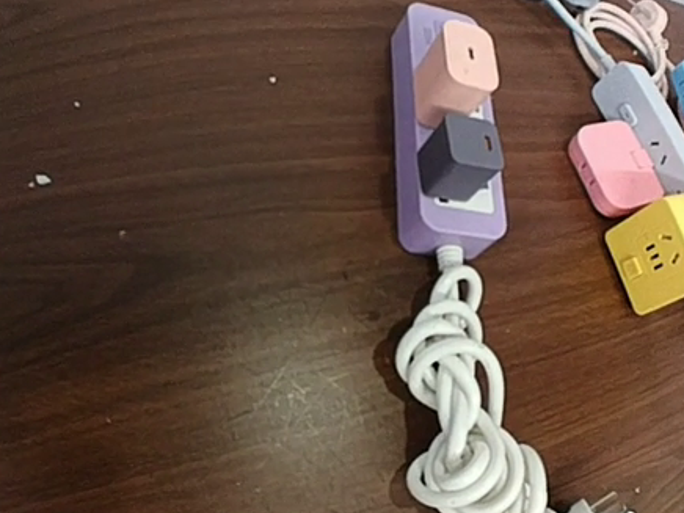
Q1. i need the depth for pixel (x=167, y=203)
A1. ~25.3 centimeters

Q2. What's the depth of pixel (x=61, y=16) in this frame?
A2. ~27.6 centimeters

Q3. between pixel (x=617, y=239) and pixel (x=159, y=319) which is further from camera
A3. pixel (x=617, y=239)

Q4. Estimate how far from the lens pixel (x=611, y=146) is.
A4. ~32.4 centimeters

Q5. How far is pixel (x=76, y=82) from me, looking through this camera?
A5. ~26.3 centimeters

